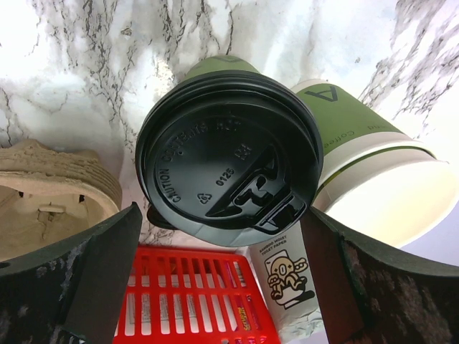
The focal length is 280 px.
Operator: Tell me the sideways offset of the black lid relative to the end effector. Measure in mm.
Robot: right: 6 millimetres
